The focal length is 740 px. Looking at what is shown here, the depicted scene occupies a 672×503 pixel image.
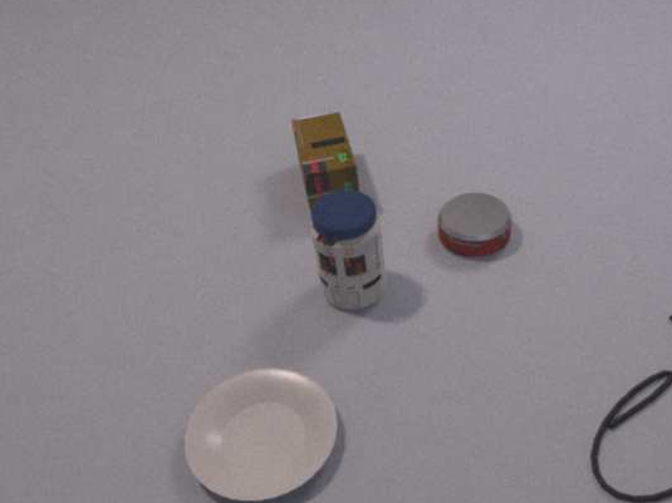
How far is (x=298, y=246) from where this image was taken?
91.9 centimetres

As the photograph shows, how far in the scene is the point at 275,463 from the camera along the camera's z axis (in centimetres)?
69.4

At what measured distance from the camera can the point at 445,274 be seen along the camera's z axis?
855 millimetres

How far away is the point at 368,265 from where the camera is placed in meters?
0.79

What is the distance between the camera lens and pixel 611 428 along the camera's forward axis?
0.69 m

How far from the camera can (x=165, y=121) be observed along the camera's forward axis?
1170mm

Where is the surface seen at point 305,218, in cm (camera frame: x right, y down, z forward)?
(-3.9, -4.2, 95.6)

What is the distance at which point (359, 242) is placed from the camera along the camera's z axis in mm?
761

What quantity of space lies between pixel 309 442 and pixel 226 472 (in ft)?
0.27

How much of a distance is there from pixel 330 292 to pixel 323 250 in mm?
65

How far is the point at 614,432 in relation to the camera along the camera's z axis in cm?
68.3

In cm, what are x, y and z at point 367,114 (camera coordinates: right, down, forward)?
(4.6, -20.4, 111.4)

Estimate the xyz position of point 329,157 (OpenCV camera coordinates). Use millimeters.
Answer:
(-8, -116, 920)

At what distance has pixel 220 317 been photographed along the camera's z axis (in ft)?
2.77

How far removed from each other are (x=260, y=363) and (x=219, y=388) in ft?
0.19

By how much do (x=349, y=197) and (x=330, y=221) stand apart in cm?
4.1
